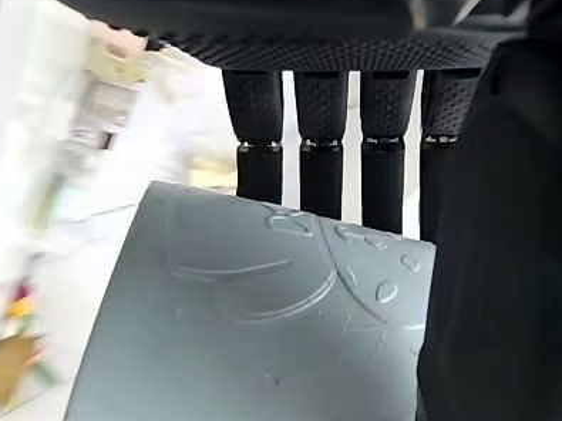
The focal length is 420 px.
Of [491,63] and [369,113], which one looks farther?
[369,113]

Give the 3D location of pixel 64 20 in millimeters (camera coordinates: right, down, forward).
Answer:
(-351, -313, 728)

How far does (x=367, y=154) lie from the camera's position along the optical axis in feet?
0.442

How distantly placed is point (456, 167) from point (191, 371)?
0.055 metres

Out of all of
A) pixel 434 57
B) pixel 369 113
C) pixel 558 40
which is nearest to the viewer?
pixel 558 40

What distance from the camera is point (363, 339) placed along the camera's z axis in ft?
0.255

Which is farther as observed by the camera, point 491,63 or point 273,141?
point 273,141

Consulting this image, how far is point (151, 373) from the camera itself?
7.6cm

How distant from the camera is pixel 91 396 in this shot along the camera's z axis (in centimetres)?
7.5

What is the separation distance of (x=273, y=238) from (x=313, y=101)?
0.054 metres

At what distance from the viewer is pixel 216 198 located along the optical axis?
0.096 m

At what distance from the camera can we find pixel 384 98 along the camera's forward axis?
0.120 meters

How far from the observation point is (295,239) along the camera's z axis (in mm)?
91

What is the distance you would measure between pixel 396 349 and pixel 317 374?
15mm

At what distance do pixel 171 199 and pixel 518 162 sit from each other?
72 millimetres

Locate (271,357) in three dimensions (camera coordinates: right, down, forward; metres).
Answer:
(-0.001, 0.026, 0.077)

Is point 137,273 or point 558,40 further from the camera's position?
point 137,273

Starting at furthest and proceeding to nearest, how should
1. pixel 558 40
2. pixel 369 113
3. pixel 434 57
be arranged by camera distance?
1. pixel 369 113
2. pixel 434 57
3. pixel 558 40

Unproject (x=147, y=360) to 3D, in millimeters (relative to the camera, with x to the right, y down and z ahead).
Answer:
(-22, 25, 77)

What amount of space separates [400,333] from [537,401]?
33mm

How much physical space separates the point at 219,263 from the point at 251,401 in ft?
0.084

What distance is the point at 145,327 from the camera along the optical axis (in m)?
0.079

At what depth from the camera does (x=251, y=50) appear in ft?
0.238
